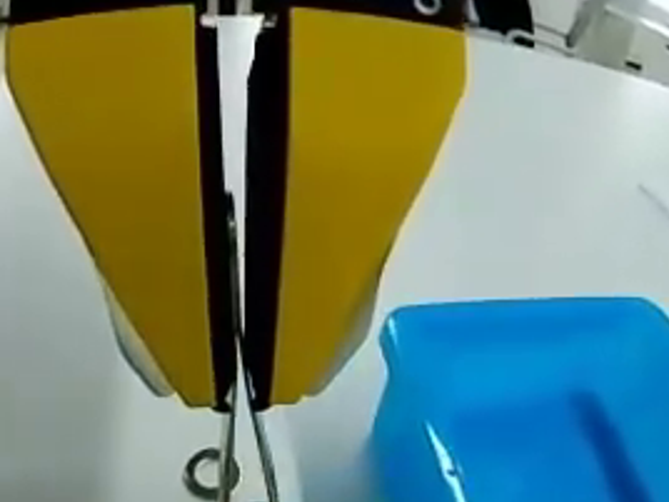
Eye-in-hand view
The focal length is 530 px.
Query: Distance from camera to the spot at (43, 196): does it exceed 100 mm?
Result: yep
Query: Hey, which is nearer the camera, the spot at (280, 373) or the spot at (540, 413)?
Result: the spot at (280, 373)
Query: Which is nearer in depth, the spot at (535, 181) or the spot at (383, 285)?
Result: the spot at (383, 285)
